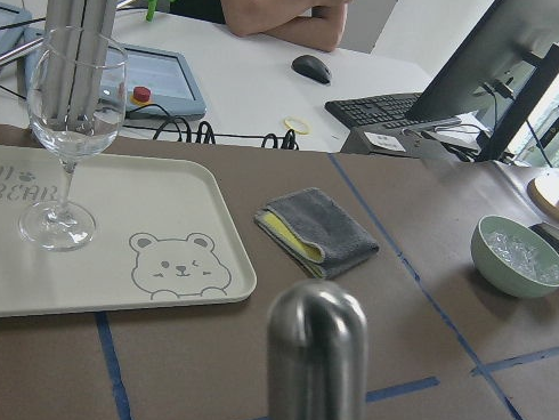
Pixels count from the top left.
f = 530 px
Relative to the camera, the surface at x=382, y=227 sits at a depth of 74.0 centimetres.
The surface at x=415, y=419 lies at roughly 50.6 centimetres from the camera.
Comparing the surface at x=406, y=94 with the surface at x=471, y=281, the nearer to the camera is the surface at x=471, y=281.
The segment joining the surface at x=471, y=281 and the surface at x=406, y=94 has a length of 88.2 centimetres.
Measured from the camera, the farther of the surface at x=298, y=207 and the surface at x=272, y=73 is the surface at x=272, y=73.
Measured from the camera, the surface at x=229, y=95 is 111.4 centimetres away.
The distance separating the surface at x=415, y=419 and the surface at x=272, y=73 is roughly 95.4 centimetres.
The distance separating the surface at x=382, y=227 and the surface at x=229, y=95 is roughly 52.1 centimetres.
